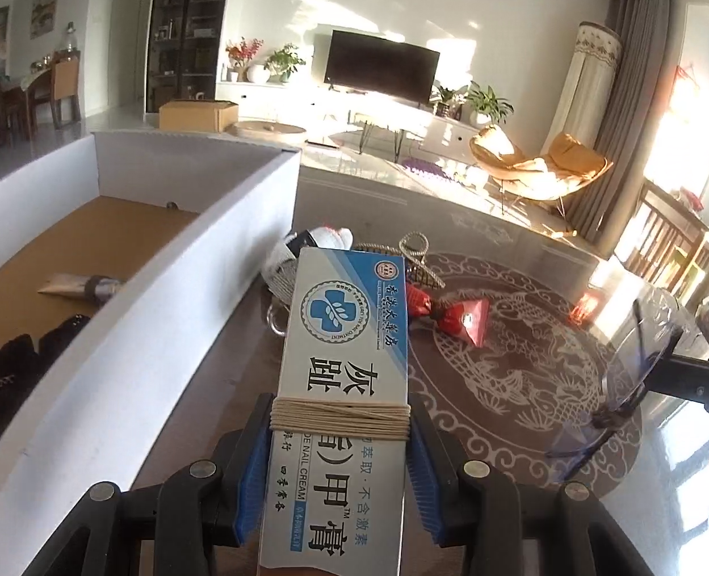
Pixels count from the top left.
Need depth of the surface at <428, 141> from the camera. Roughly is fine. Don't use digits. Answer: Two thousand seven hundred millimetres
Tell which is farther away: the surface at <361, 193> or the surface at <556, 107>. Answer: The surface at <556, 107>
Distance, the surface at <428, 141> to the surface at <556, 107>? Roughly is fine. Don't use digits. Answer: One thousand two hundred eighty-nine millimetres
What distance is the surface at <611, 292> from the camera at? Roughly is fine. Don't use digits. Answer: Four hundred ninety-four millimetres
